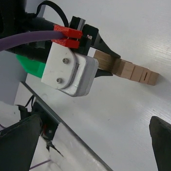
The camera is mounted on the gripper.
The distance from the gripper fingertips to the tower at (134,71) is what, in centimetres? 24 centimeters
